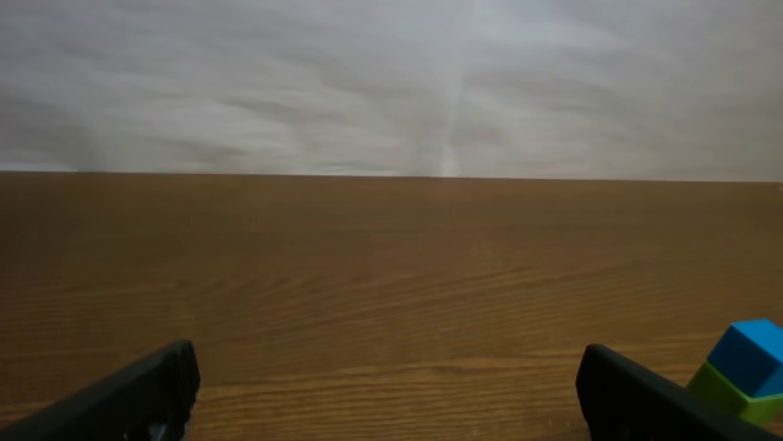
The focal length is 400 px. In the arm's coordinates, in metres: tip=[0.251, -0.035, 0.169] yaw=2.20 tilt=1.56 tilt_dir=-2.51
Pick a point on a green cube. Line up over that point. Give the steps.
Green cube: pixel (733, 395)
Going straight down, the gripper lands: below the picture
Error right in the picture ≈ 0.198 m
Error up in the picture ≈ 0.092 m
Picture right, in the arm's axes = (cos(yaw), sin(yaw)) = (cos(2.20), sin(2.20)) = (-0.589, 0.808)
Picture up, in the arm's axes = (-sin(yaw), cos(yaw)) = (-0.808, -0.589)
Move = error right × picture right + error up × picture up = 0.198 × (-0.589, 0.808) + 0.092 × (-0.808, -0.589) = (-0.191, 0.106) m
New position = tip + move = (0.251, -0.035) + (-0.191, 0.106) = (0.060, 0.071) m
Distance to move = √((-0.191)² + 0.106²) = 0.218 m
Lined up before the move (within 0.02 m)? 0.218 ≥ 0.02, so no
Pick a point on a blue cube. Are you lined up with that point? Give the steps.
Blue cube: pixel (754, 355)
Going straight down, the gripper lands: below the picture
Error right in the picture ≈ 0.205 m
Error up in the picture ≈ 0.101 m
Picture right, in the arm's axes = (cos(yaw), sin(yaw)) = (cos(2.20), sin(2.20)) = (-0.589, 0.808)
Picture up, in the arm's axes = (-sin(yaw), cos(yaw)) = (-0.808, -0.589)
Move = error right × picture right + error up × picture up = 0.205 × (-0.589, 0.808) + 0.101 × (-0.808, -0.589) = (-0.202, 0.106) m
New position = tip + move = (0.251, -0.035) + (-0.202, 0.106) = (0.049, 0.071) m
Distance to move = √((-0.202)² + 0.106²) = 0.228 m
Lined up (within 0.02 m)? 0.228 ≥ 0.02, so no
